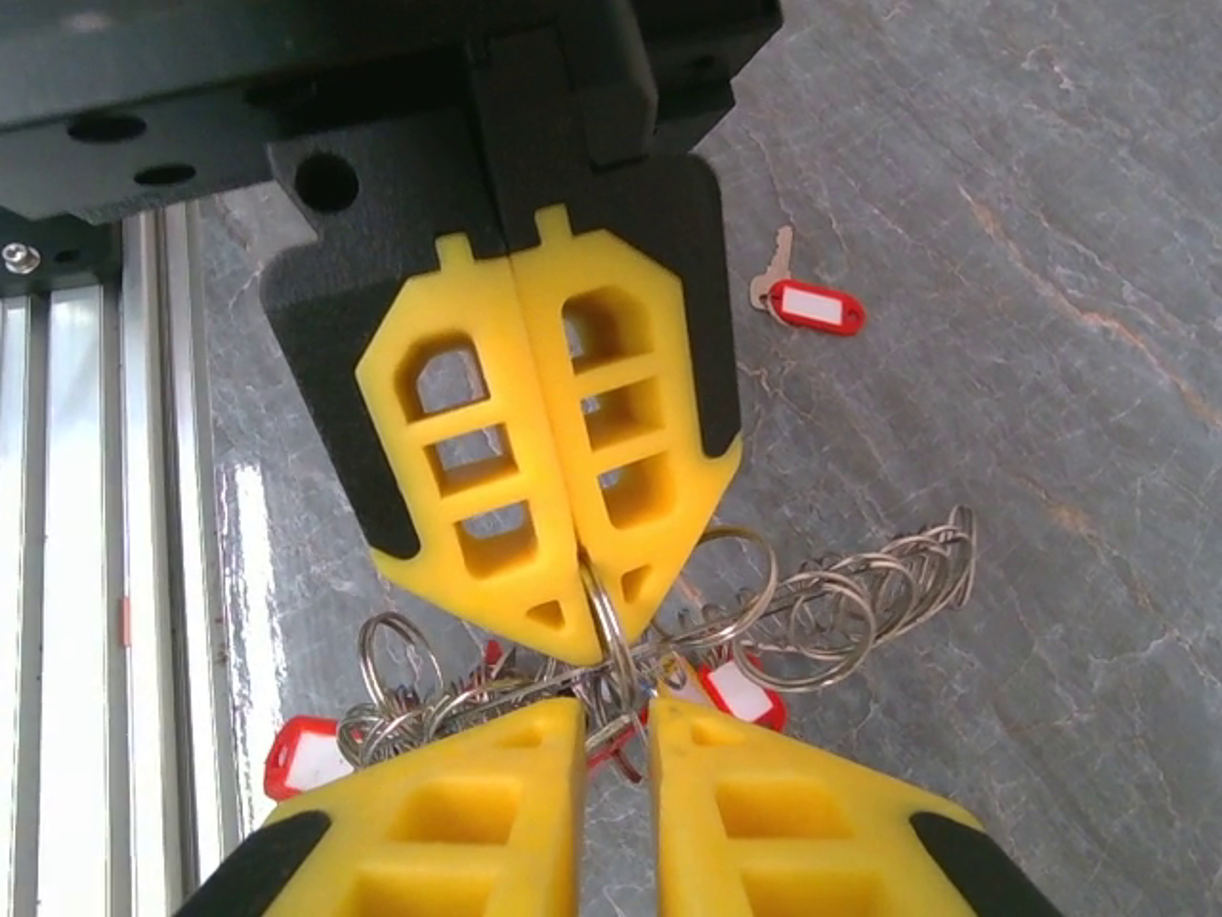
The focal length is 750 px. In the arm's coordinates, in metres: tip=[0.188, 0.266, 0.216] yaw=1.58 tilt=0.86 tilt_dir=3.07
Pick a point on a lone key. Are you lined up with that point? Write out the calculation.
Lone key: pixel (800, 298)
Where the gripper would land, going straight down: (572, 757)
Gap right in the image ~ 0.105 m
Gap up in the image ~ 0.204 m
Image right, in the arm's axes = (cos(yaw), sin(yaw)) = (cos(1.58), sin(1.58)) = (-0.009, 1.000)
Image up, in the arm's axes = (-sin(yaw), cos(yaw)) = (-1.000, -0.009)
Move = gap right * image right + gap up * image up = 0.105 * (-0.009, 1.000) + 0.204 * (-1.000, -0.009) = (-0.205, 0.103) m
Goal = tip + move = (0.188, 0.266) + (-0.205, 0.103) = (-0.017, 0.369) m
Length of the move = sqrt((-0.205)**2 + 0.103**2) = 0.229 m
Lined up (within 0.02 m)? 0.229 >= 0.02, so no
